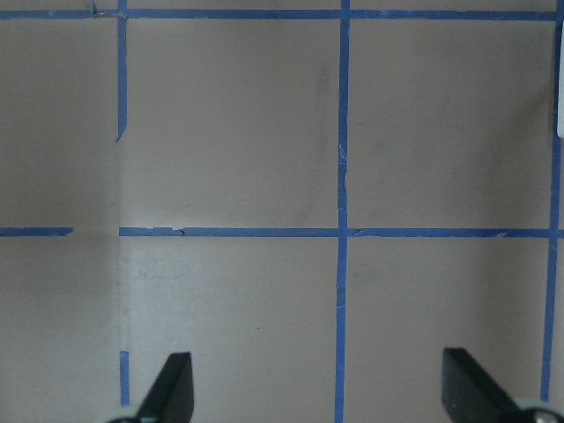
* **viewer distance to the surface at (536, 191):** 457 millimeters.
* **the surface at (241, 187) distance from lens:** 457 millimeters.
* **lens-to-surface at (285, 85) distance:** 450 millimeters.
